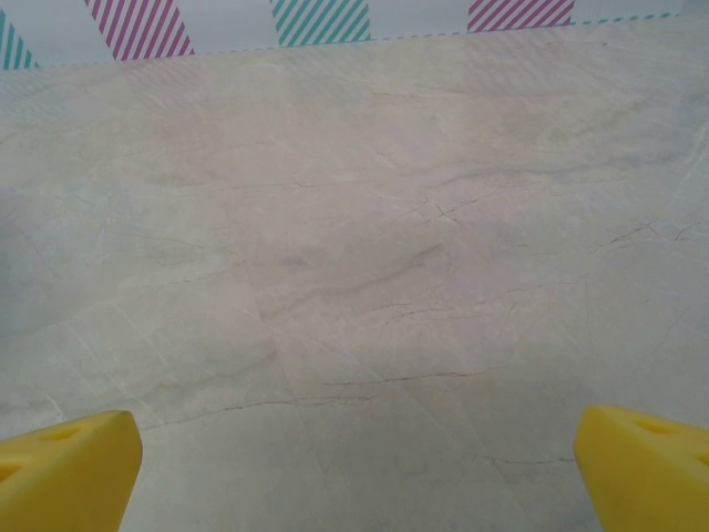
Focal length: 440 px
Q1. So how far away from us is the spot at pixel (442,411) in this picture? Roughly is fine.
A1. 17 cm

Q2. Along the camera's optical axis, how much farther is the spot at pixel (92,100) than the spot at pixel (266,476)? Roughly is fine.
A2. 21 cm

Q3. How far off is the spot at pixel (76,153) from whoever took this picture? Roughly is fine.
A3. 32 cm

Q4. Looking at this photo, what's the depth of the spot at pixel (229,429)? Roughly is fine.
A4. 17 cm

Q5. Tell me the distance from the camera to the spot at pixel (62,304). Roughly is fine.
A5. 22 cm

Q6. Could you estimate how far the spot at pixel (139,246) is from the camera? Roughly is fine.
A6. 24 cm

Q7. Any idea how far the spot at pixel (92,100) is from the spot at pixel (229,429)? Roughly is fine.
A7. 33 cm

